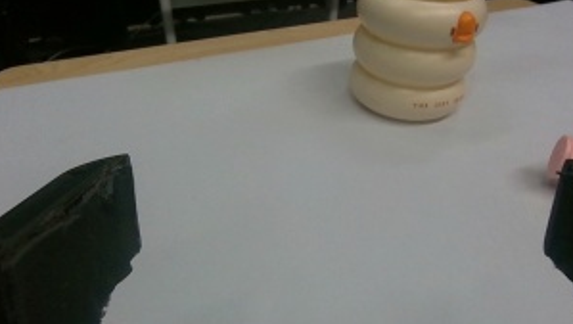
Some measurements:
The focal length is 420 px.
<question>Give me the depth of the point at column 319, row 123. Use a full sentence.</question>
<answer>In this image, the depth of the point at column 319, row 123 is roughly 34.9 centimeters.</answer>
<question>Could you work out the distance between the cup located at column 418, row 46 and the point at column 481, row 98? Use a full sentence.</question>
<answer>Measured point to point, the cup located at column 418, row 46 and the point at column 481, row 98 are 12.1 centimeters apart.</answer>
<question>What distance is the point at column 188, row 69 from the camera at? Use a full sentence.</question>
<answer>The point at column 188, row 69 is at a depth of 42.5 centimeters.</answer>
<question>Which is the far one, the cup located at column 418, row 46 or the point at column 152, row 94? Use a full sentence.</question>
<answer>Between the cup located at column 418, row 46 and the point at column 152, row 94, the one lying at greater depth is the point at column 152, row 94.</answer>
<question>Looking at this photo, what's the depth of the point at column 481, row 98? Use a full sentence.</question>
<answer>The depth of the point at column 481, row 98 is 38.6 centimeters.</answer>
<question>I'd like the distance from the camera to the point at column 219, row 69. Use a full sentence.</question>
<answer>Looking through the camera, the point at column 219, row 69 is about 42.6 centimeters away.</answer>
